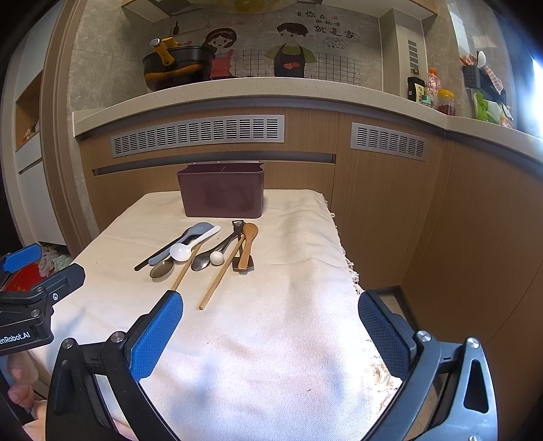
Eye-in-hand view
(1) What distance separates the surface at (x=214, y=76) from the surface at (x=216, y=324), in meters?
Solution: About 1.101 meters.
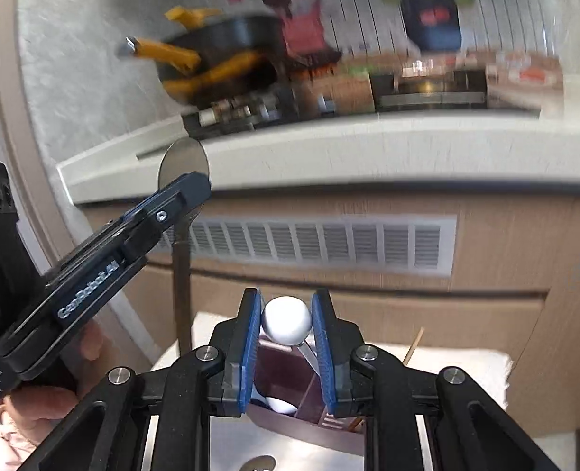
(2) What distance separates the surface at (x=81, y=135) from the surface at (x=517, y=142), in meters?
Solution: About 0.811 meters.
